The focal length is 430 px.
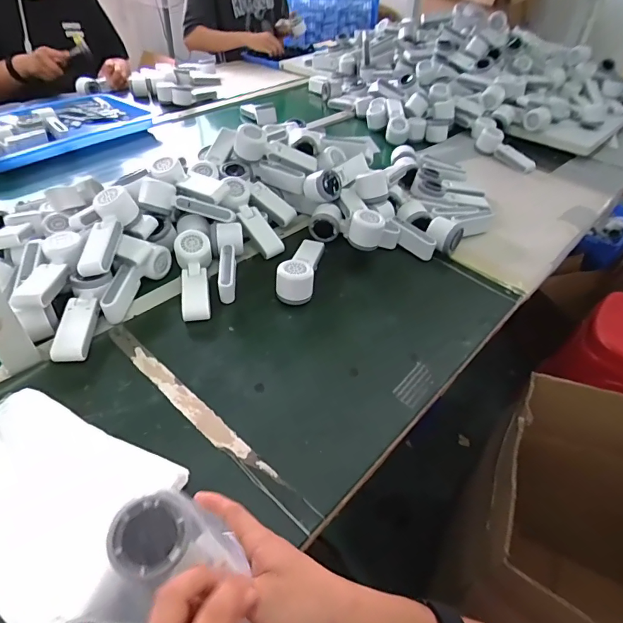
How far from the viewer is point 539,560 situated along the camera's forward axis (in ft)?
3.693

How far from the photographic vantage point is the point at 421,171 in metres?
0.939

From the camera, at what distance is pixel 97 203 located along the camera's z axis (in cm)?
68.7

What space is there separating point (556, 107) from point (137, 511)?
1.394 meters

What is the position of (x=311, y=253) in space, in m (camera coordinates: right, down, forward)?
(-0.001, -0.103, 0.757)

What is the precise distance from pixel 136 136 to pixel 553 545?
1541 millimetres

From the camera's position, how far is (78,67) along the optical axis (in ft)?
4.547

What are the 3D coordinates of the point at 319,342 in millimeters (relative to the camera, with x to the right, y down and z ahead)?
(12, 45, 632)

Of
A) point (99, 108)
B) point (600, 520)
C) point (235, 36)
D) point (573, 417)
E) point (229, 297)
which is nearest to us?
point (229, 297)

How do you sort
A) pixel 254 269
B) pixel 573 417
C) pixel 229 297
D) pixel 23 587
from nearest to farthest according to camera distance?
pixel 23 587 < pixel 229 297 < pixel 254 269 < pixel 573 417

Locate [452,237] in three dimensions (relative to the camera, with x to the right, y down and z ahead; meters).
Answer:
(0.259, -0.136, 0.791)

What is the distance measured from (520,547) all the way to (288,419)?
96.6 centimetres

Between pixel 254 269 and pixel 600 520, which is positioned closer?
pixel 254 269

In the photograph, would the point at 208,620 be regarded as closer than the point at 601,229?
Yes

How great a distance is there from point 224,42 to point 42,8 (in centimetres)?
63.1

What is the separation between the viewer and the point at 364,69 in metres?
1.473

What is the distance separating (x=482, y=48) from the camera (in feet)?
4.096

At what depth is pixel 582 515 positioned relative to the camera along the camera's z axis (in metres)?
1.009

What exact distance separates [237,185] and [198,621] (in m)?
0.669

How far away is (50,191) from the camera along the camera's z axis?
72.2 centimetres

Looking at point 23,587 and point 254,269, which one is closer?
point 23,587

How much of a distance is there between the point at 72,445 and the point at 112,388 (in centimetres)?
10.6

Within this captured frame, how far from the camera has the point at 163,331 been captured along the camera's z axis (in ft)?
2.105
